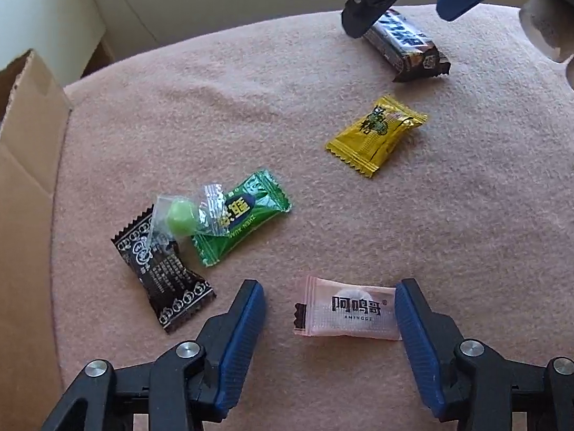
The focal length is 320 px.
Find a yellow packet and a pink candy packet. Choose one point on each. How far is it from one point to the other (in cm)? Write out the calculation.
Yellow packet: at (377, 134), depth ≈ 15.2 cm
Pink candy packet: at (348, 313), depth ≈ 11.6 cm
Offset in the image plane ≈ 7.6 cm
Depth offset = 15.2 - 11.6 = 3.6 cm
Straight-line distance = √(offset in the image plane² + depth offset²) = √(7.6² + 3.6²) = 8.4 cm
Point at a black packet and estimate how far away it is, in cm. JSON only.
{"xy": [161, 272], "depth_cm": 12.0}
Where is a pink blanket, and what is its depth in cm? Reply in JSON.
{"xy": [520, 233], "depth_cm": 13.3}
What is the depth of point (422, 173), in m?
0.150
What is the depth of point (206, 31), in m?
0.575
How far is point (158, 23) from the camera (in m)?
0.525
